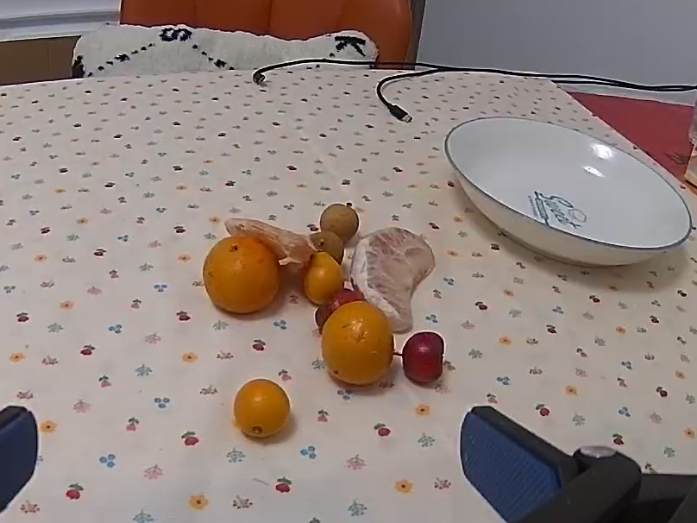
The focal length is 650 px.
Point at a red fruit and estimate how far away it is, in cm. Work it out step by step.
Location: (423, 357)
Opposite edges: (423, 331), (423, 385)
Size in the image = 385 - 331 = 54 px
Physical size ≈ 2.7 cm
Distance from the camera = focal length · physical size / size in the image = 650 · 2.7 / 54 = 32.5 cm
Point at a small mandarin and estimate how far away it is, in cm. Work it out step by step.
Location: (261, 409)
Opposite edges: (261, 379), (261, 439)
Size in the image = 439 - 379 = 60 px
Physical size ≈ 2.7 cm
Distance from the camera = focal length · physical size / size in the image = 650 · 2.7 / 60 = 29.3 cm
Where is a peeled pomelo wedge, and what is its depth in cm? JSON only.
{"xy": [389, 271], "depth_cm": 36.6}
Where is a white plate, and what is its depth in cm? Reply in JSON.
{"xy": [639, 254], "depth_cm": 36.9}
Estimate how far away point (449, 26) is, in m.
1.771
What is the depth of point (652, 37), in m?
1.047
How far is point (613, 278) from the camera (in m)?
0.400
